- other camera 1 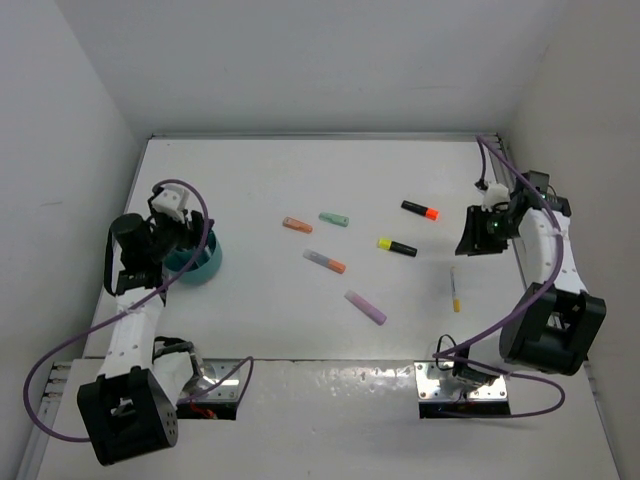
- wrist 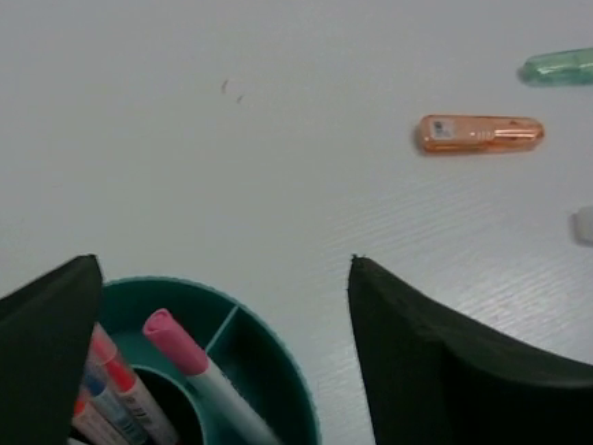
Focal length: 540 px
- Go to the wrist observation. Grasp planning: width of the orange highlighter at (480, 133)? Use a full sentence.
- To fit around the orange highlighter at (480, 133), the fingers should spread 1.0 inches.
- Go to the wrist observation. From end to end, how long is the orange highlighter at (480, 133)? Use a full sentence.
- The estimated length of the orange highlighter at (480, 133) is 3.4 inches.
